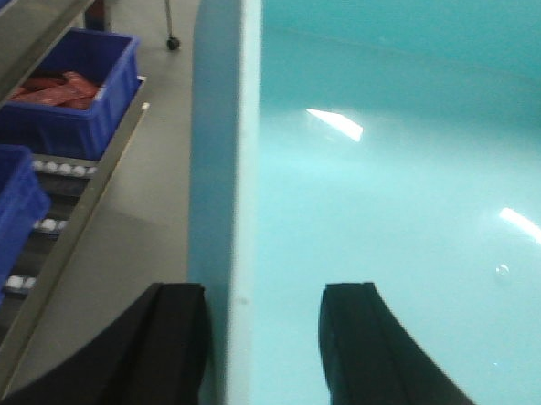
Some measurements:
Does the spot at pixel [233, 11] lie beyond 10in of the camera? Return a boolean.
false
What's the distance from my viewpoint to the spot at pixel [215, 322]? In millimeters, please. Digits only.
106
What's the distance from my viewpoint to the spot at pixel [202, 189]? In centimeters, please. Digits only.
17.4
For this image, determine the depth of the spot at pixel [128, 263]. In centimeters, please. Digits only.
118.8
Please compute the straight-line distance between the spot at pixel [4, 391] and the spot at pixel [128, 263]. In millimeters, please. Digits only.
391
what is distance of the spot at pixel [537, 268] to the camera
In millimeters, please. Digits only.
243
